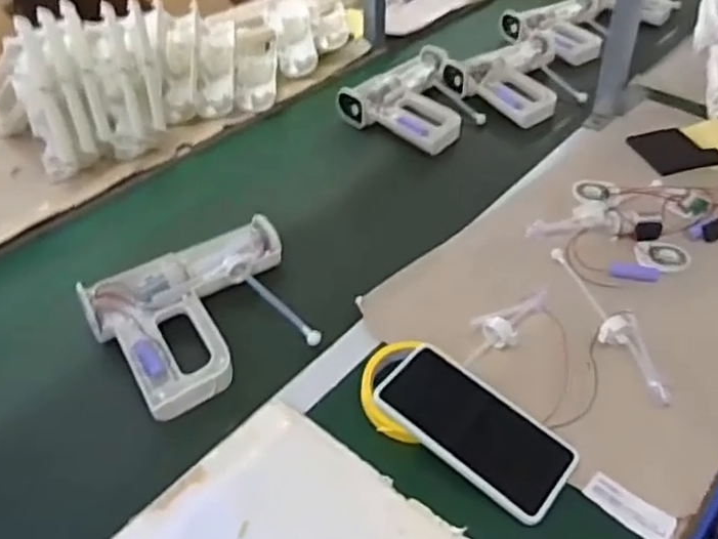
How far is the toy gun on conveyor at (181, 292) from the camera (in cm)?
68.1
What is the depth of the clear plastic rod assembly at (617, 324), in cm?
66.2
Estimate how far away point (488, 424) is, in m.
0.557
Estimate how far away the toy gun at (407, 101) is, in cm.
102.2
